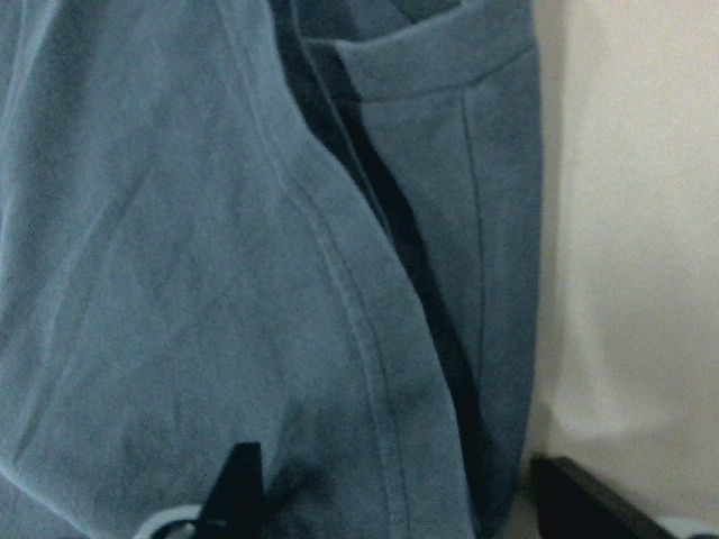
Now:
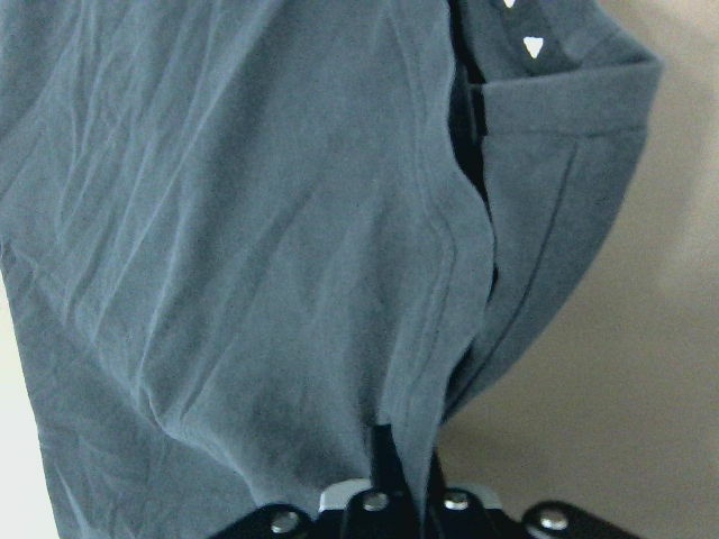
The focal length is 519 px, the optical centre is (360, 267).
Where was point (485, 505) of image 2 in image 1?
on the gripper
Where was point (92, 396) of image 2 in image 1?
out of view
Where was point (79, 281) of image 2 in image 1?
out of view
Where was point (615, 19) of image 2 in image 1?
out of view
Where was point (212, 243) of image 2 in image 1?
[41, 246]
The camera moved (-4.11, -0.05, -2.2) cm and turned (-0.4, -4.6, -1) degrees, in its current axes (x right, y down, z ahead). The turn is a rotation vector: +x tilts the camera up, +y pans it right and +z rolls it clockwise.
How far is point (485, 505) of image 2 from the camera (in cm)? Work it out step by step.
In image 1: it moves with the camera, so can't triangulate
Estimated depth ~ 11.1 cm
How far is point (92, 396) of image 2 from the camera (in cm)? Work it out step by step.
In image 1: out of view, so can't triangulate
Estimated depth ~ 29.8 cm
